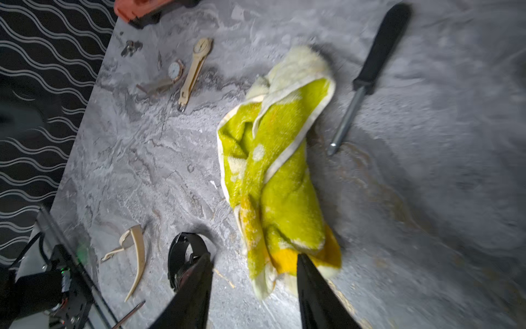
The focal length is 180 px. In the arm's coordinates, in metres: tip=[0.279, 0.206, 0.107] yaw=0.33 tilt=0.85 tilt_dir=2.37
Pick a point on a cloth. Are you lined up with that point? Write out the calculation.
Cloth: at (267, 186)
Going straight down, the gripper lands at: (296, 245)
Offset right in the picture ≈ -0.019 m
Offset up in the picture ≈ 0.047 m
Picture right, in the arm's axes = (cos(yaw), sin(yaw)) = (cos(0.33), sin(0.33)) = (0.946, 0.324)
Picture up, in the arm's axes = (-sin(yaw), cos(yaw)) = (-0.324, 0.946)
Move = offset right × picture right + offset up × picture up = -0.019 × (0.946, 0.324) + 0.047 × (-0.324, 0.946) = (-0.033, 0.038) m
New position = tip + move = (0.279, 0.206) + (-0.033, 0.038) = (0.246, 0.244) m
Distance to move = √((-0.033)² + 0.038²) = 0.050 m
Lined up (within 0.02 m)? 0.050 ≥ 0.02, so no
